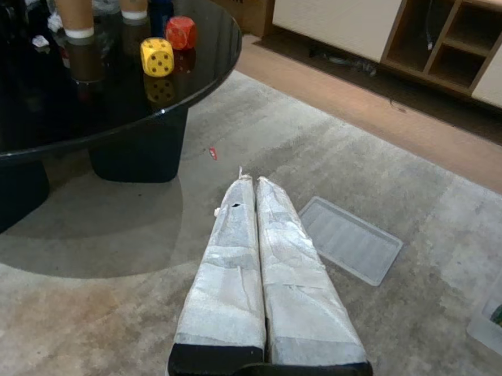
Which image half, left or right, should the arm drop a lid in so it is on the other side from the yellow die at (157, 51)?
right
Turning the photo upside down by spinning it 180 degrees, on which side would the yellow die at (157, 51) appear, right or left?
right
